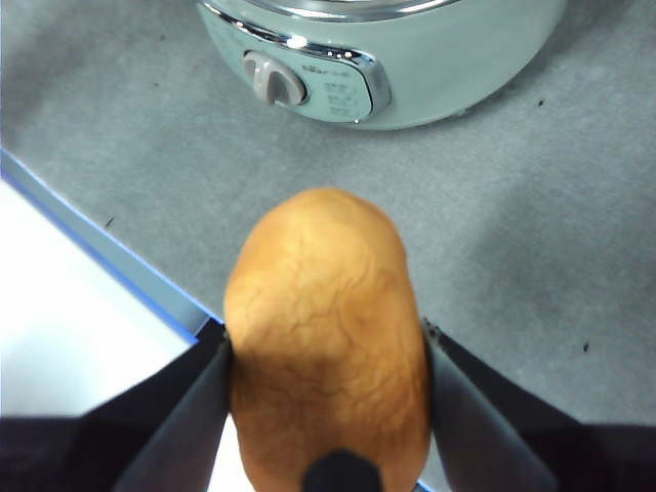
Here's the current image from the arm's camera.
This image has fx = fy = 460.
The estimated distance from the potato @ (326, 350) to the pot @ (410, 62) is 18.9 centimetres.
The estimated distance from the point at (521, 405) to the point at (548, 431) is 1.0 centimetres.
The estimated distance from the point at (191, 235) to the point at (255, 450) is 26.7 centimetres.
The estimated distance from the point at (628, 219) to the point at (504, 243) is 7.9 centimetres.
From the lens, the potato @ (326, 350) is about 10.3 centimetres away.
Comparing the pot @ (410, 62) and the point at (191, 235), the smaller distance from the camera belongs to the pot @ (410, 62).
